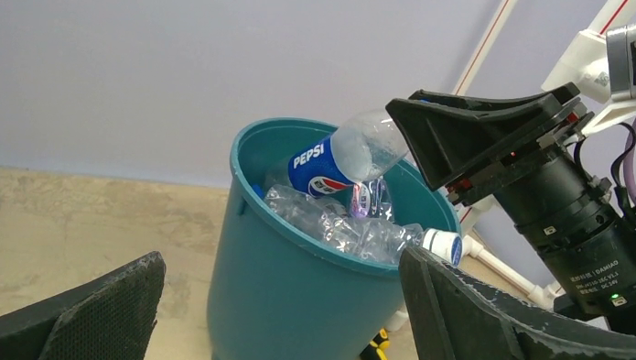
- In three-dimensional space, how far apart are the spot at pixel <270, 51> and the bottle near <339, 157> (millimetres)? Tell me briefly.
- Somewhere around 378 mm.
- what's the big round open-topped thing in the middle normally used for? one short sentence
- It's normally used to hold trash or other discarded items.
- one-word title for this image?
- Recycling
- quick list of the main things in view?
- teal bin, plastic bottles, black grippers, wall, floor
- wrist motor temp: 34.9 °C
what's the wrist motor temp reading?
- 34.9 °C
- What's the depth to the bottle near <339, 157> (millimetres)? Tell me briefly.
- 376 mm, roughly.
